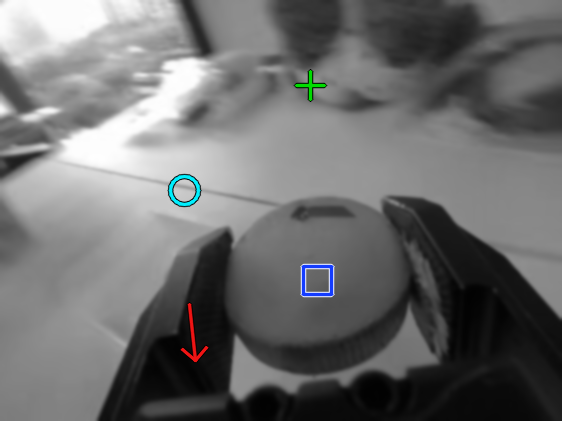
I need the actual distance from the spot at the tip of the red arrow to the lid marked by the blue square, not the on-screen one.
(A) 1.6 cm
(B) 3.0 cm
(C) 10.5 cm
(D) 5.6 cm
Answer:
(B) 3.0 cm
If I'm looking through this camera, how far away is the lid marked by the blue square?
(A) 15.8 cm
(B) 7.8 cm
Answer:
(B) 7.8 cm
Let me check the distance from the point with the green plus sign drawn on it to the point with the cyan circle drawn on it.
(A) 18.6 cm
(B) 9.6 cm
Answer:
(A) 18.6 cm
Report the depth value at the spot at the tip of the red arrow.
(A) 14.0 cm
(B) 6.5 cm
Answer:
(B) 6.5 cm
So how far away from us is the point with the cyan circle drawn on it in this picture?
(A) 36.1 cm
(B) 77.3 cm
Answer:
(A) 36.1 cm
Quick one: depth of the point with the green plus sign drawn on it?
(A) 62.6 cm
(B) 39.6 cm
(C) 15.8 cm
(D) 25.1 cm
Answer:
(B) 39.6 cm
